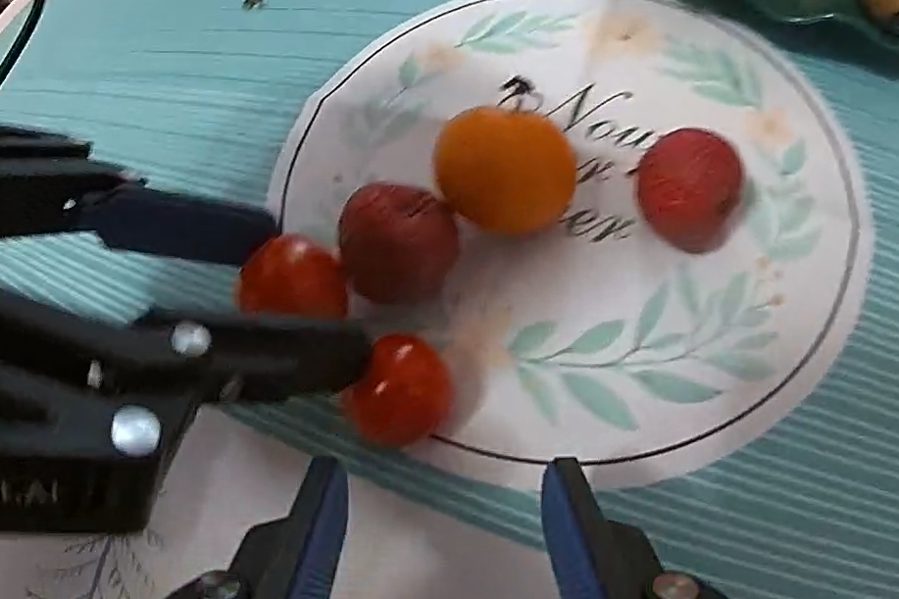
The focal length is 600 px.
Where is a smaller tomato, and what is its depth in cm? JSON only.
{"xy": [400, 401], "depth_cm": 14.1}
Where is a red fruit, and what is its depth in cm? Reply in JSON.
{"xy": [688, 174], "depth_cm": 14.5}
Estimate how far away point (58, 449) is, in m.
0.066
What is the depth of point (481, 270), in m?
0.175
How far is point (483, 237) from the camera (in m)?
0.180
